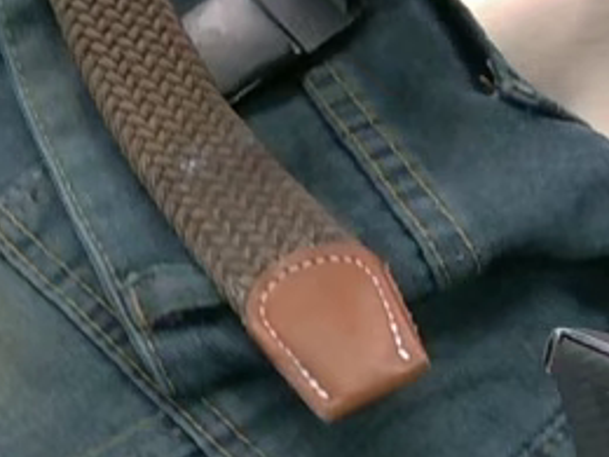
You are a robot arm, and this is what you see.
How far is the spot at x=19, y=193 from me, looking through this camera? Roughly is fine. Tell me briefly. The spot at x=19, y=193 sits 0.24 metres from the camera.
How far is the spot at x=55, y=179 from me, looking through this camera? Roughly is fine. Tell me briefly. The spot at x=55, y=179 sits 0.24 metres from the camera.
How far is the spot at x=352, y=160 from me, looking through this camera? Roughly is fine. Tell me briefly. The spot at x=352, y=160 sits 0.24 metres from the camera.
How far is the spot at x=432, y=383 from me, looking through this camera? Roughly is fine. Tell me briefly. The spot at x=432, y=383 sits 0.21 metres from the camera.
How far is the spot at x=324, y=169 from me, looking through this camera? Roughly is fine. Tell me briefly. The spot at x=324, y=169 sits 0.24 metres from the camera.
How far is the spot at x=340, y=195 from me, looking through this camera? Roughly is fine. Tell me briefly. The spot at x=340, y=195 sits 0.23 metres from the camera.
